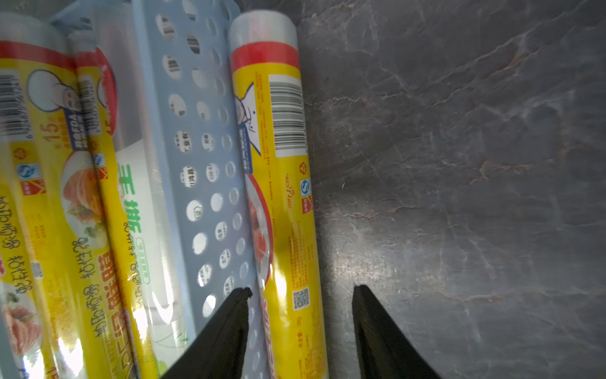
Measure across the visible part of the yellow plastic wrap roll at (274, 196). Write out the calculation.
Physical span ≈ 3.7 cm
Edges: (248, 199), (312, 192)
Span in pixels = √((312 - 248)² + (199 - 192)²) = 64 px
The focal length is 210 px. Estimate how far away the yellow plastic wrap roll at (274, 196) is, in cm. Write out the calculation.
Depth = focal length · physical span / span in pixels = 210 · 3.7 / 64 = 12.1 cm
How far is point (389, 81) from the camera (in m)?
0.12
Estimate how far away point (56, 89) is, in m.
0.15
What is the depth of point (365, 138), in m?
0.13
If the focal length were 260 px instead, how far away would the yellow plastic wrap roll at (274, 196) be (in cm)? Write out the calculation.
Depth = focal length · physical span / span in pixels = 260 · 3.7 / 64 = 15.0 cm
